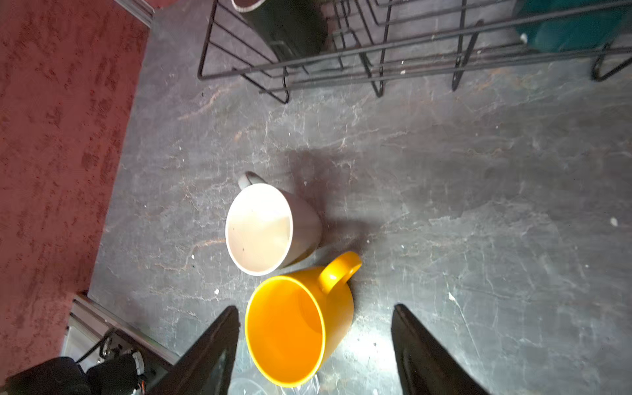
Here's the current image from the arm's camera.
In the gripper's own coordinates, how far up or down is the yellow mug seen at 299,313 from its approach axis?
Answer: 156 millimetres down
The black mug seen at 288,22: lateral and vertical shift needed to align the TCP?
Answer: 24 millimetres to the left / 136 millimetres up
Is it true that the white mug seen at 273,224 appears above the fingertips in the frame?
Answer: yes
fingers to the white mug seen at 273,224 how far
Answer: 191 millimetres
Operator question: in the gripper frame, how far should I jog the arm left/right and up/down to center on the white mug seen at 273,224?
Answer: 46 millimetres to the left / 72 millimetres down
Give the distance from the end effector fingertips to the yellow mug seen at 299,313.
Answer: 195 millimetres
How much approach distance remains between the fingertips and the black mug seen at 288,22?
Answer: 251 millimetres
